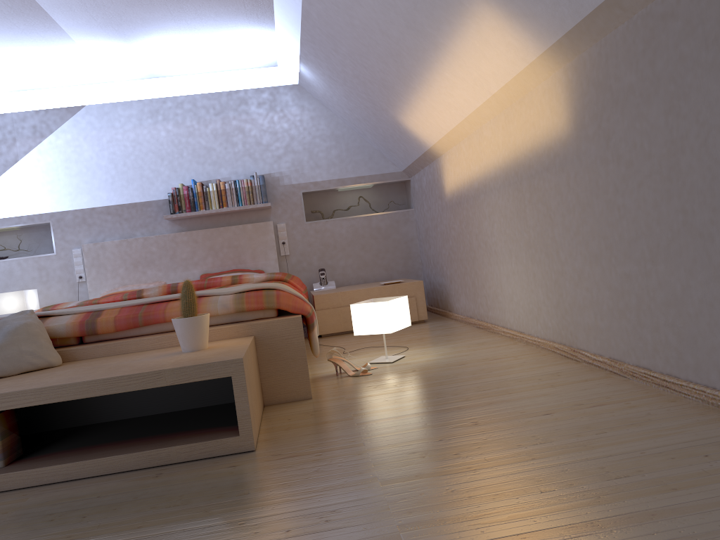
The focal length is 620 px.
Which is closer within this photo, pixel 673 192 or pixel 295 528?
pixel 295 528

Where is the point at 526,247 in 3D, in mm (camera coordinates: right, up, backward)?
(853, 117, -3197)

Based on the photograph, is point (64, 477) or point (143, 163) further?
point (143, 163)

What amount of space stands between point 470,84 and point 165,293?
101 inches

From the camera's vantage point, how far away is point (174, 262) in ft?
17.9

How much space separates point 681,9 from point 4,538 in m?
2.31

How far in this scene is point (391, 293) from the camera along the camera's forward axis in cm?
483

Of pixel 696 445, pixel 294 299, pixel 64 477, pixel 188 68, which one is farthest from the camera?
pixel 188 68

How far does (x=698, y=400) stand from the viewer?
1.91m

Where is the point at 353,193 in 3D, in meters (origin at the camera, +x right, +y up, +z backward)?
(-0.06, 0.74, -6.03)

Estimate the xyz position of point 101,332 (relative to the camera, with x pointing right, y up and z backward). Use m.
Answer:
(-1.10, -0.27, -2.66)

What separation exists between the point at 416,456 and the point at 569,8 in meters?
1.63

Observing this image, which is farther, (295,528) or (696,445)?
(696,445)

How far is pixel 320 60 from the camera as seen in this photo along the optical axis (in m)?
4.65

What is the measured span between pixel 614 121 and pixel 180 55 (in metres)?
3.87

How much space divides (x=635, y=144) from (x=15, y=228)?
5.37 m

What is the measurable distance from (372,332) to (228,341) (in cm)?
94

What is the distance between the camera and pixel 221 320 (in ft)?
9.06

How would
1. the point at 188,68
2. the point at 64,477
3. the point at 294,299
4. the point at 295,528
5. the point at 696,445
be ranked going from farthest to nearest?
the point at 188,68, the point at 294,299, the point at 64,477, the point at 696,445, the point at 295,528

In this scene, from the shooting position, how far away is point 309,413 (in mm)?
2433

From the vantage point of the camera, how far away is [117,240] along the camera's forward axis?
541cm

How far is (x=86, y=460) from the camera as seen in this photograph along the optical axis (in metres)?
1.97

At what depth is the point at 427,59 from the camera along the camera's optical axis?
3.36 metres
